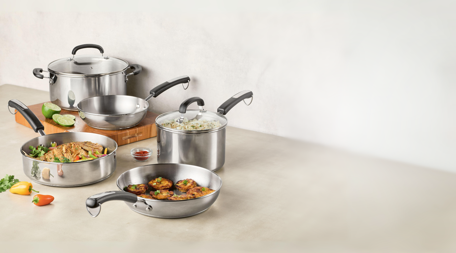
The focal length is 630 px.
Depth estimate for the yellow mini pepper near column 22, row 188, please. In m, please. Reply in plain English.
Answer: The distance from the camera to the yellow mini pepper near column 22, row 188 is 1.514m.
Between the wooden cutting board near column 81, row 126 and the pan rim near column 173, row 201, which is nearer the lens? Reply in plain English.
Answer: In this photo, of the pan rim near column 173, row 201 and the wooden cutting board near column 81, row 126, the one closer to the camera is the pan rim.
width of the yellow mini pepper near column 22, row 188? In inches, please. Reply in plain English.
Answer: In reality, the yellow mini pepper near column 22, row 188 is 1.3in wide.
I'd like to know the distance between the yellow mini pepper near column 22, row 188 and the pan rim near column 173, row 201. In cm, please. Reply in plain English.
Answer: The direct distance between the yellow mini pepper near column 22, row 188 and the pan rim near column 173, row 201 works out to 39.8cm.
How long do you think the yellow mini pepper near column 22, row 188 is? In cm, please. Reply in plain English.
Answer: The maximum extent of the yellow mini pepper near column 22, row 188 is roughly 7.1cm.
